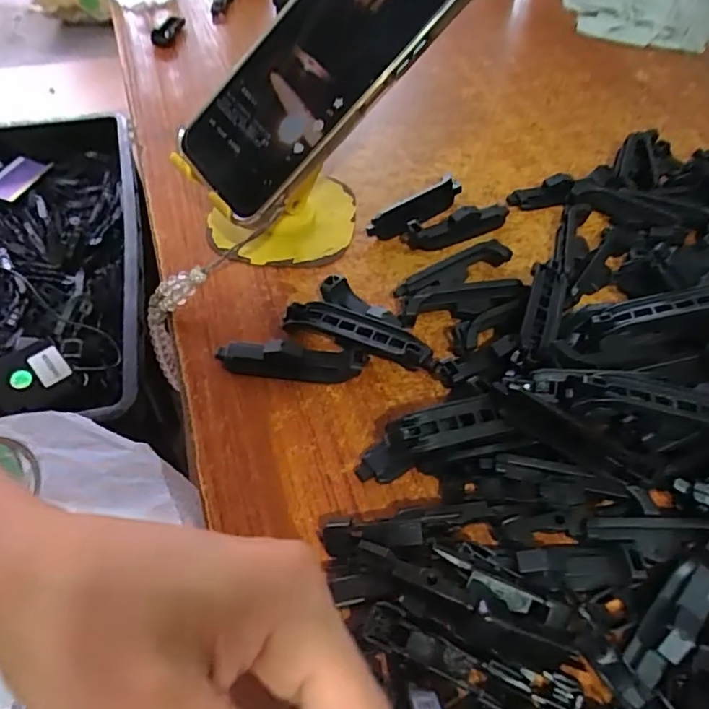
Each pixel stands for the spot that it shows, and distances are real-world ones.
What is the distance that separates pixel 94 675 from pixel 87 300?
2.304 ft

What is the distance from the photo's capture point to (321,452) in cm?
26.3

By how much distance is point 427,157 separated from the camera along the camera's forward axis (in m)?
0.407

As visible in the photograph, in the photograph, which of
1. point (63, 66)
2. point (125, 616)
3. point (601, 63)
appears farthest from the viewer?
point (63, 66)

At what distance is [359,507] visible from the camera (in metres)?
0.247

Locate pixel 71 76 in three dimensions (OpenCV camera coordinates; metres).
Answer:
(-0.762, -0.746, 1.492)

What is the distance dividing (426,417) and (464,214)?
160 mm

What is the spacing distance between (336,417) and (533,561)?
10.8cm

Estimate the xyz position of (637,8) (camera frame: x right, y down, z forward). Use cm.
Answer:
(28.4, -34.7, 55.6)

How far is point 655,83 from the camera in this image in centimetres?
49.7

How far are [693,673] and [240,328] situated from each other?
0.246m

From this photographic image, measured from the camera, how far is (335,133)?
0.899ft

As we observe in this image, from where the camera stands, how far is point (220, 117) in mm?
303

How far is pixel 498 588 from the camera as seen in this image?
208mm

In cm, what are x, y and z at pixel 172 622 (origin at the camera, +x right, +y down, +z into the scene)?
(-3.9, 5.7, 11.8)

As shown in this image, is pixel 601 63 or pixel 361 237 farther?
pixel 601 63

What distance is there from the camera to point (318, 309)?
0.294m

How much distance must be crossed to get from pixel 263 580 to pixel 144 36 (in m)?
0.530

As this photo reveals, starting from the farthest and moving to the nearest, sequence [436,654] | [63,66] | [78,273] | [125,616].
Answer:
[63,66]
[78,273]
[436,654]
[125,616]

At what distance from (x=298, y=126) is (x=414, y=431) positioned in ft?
0.532

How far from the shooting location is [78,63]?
5.045 feet

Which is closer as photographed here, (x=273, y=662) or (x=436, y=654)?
(x=273, y=662)

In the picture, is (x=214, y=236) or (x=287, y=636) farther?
(x=214, y=236)
